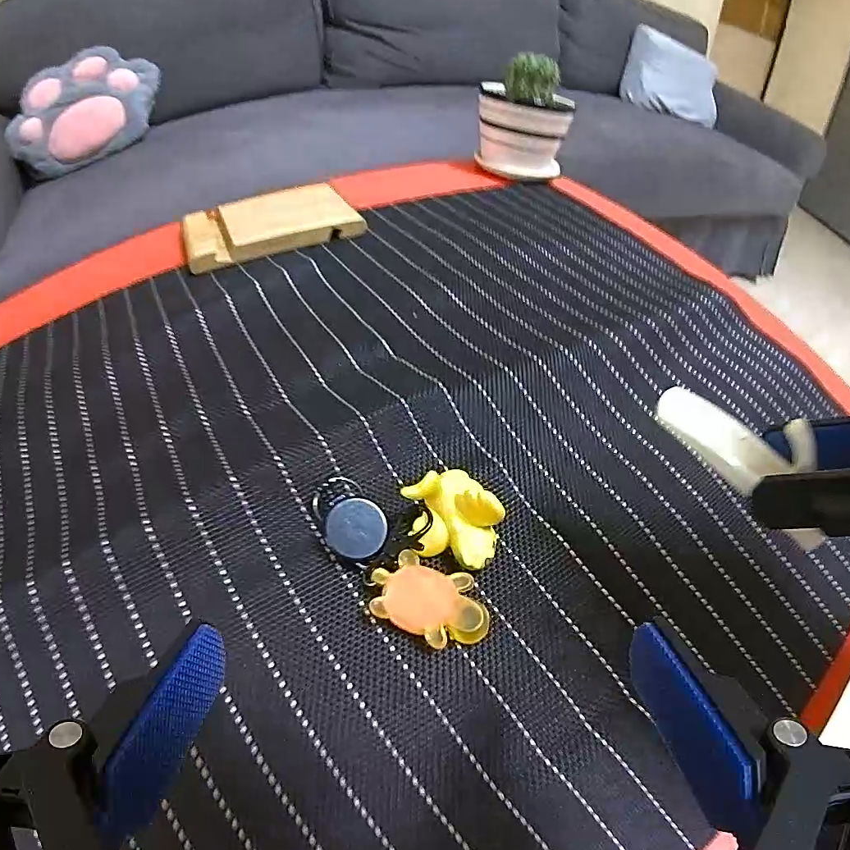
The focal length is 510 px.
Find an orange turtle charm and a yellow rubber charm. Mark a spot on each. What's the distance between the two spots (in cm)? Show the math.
Orange turtle charm: pixel (428, 605), depth: about 16.9 cm
Yellow rubber charm: pixel (464, 512), depth: about 17.9 cm
Gap in the image plane: about 3.4 cm
Depth gap = 17.9 - 16.9 = 1.0 cm
Distance = sqrt(gap in the image plane^2 + depth gap^2) = sqrt(3.4^2 + 1.0^2) = 3.5 cm
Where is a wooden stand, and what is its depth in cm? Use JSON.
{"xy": [273, 223], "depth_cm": 30.9}
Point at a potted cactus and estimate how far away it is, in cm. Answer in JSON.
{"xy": [524, 111], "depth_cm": 35.6}
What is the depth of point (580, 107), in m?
0.853
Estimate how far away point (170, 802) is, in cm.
13.0
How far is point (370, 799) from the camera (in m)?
0.140
